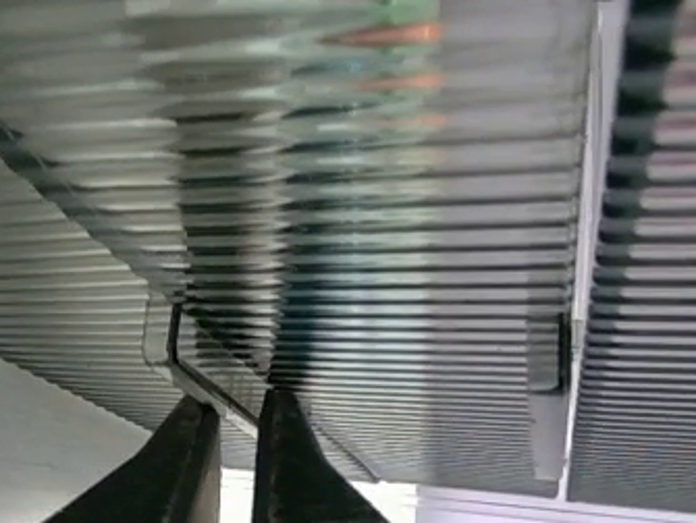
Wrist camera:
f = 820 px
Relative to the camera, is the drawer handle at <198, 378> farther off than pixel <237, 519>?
nope
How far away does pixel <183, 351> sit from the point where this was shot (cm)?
Depth: 12.1 centimeters.
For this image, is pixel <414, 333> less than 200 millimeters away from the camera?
yep
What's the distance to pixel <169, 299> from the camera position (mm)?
It's about 115 millimeters away.
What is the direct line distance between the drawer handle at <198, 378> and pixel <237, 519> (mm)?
Estimated: 170 millimeters.
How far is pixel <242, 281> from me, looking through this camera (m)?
About 0.106 meters from the camera.
